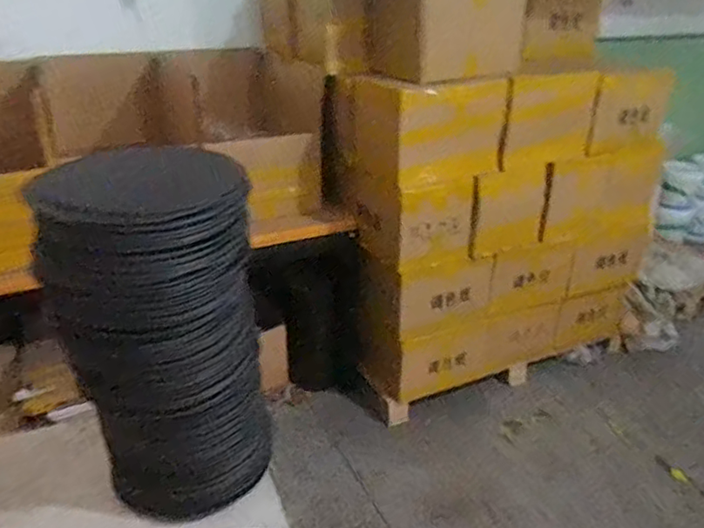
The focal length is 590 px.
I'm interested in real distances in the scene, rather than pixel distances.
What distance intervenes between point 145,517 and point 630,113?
5.974 feet

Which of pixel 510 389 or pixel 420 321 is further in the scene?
pixel 510 389

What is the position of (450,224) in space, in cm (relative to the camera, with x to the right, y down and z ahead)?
(30.3, -12.2, 182.8)

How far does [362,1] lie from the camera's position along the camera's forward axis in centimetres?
171.1

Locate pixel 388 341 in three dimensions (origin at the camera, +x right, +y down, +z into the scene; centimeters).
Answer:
(12.3, 26.4, 200.7)

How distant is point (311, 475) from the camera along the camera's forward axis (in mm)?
1832

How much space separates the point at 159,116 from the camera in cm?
213.8

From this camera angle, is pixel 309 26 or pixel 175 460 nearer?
pixel 175 460

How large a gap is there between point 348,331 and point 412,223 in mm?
510

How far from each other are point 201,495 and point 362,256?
1.17 m

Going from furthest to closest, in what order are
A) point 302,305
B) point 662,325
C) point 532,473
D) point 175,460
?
point 662,325, point 302,305, point 532,473, point 175,460

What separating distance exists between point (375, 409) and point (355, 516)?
42.7 cm

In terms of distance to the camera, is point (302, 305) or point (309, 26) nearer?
point (309, 26)

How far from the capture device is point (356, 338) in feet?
6.83

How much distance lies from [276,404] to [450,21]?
147.9 centimetres

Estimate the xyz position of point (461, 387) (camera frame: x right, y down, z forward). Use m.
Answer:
(0.399, 0.450, 2.161)

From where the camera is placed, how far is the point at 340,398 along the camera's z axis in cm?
217.8

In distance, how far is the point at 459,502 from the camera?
1.84 m

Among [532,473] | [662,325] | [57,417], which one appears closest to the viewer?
[57,417]

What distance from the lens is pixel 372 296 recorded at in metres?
1.99

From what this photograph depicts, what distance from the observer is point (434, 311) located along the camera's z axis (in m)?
1.99

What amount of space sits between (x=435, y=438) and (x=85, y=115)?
1.68 m

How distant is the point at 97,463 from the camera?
956mm
